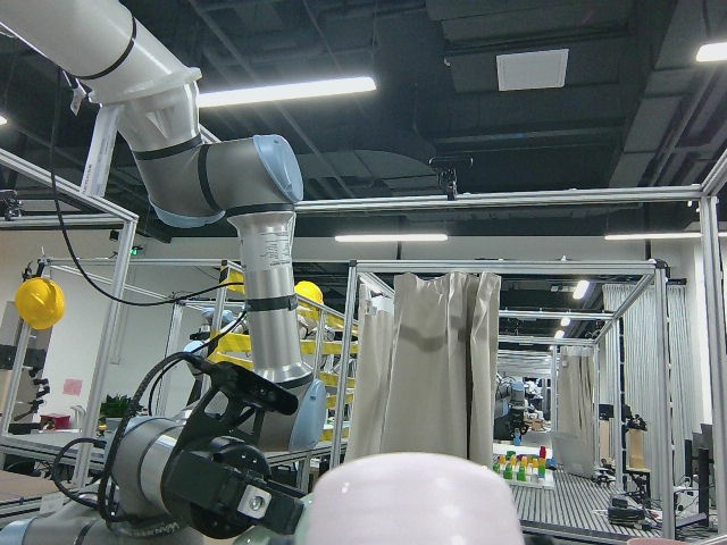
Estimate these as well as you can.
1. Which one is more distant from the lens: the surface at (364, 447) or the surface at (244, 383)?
the surface at (364, 447)
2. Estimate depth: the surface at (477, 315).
around 1.98m
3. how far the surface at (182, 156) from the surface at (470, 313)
around 1.41m
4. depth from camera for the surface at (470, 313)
around 2.02m
